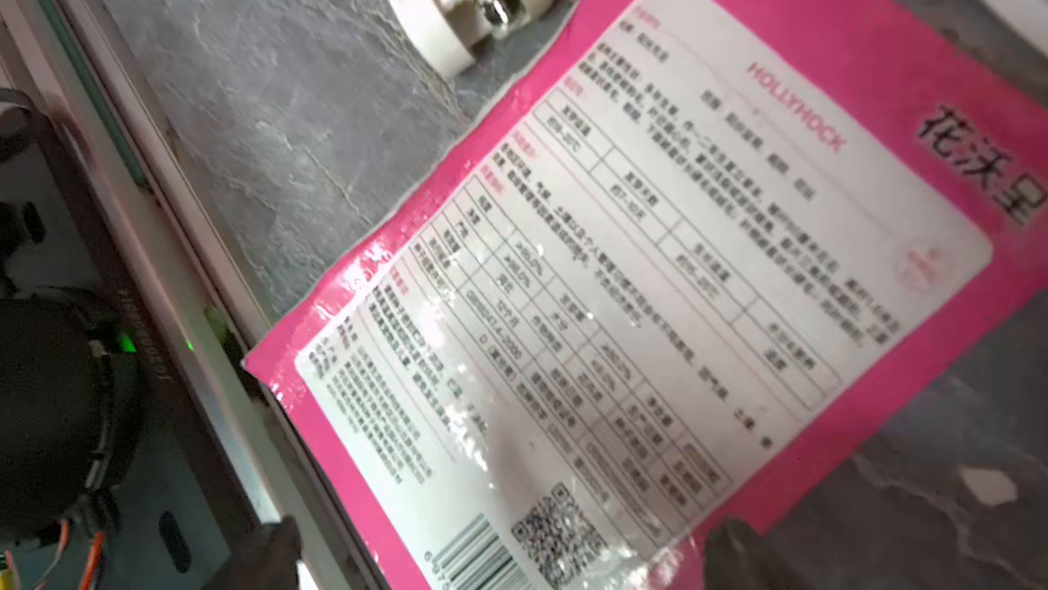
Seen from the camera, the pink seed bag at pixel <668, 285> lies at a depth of 13.9cm.
